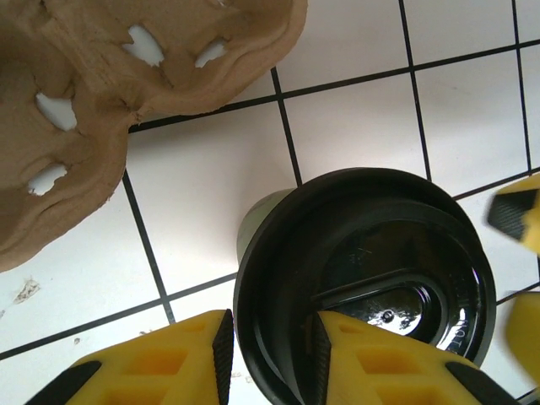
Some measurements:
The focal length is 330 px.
> Tell me the distance from the camera to pixel (x=265, y=184).
[A] 20.9 cm
[B] 38.6 cm
[C] 71.4 cm
A
> Who's farther from the camera here, pixel (x=396, y=264) or pixel (x=183, y=69)?
[A] pixel (x=396, y=264)
[B] pixel (x=183, y=69)
B
> Is it pixel (x=301, y=386) or pixel (x=76, y=219) that's farther from the camera?
[A] pixel (x=301, y=386)
[B] pixel (x=76, y=219)
B
> How far from the camera would you say pixel (x=321, y=256) is?
[A] 8.9 cm
[B] 6.0 cm
A
> Camera distance of pixel (x=400, y=240)?
[A] 9.7 cm
[B] 6.2 cm
A
